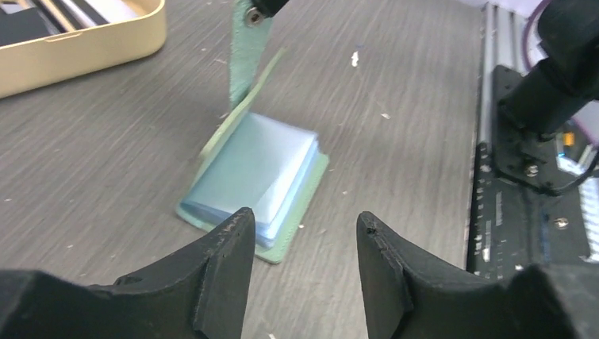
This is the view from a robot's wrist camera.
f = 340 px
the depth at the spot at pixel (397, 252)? 9.3 centimeters
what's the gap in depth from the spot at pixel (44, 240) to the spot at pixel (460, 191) 9.4 centimeters
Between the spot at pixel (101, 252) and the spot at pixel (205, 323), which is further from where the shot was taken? the spot at pixel (101, 252)
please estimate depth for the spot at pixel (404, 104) 36.3 centimeters
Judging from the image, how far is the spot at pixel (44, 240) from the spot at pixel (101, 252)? 3.4 centimeters
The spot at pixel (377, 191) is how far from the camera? 28.5 centimeters
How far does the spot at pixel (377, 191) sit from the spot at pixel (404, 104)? 12.7 centimeters
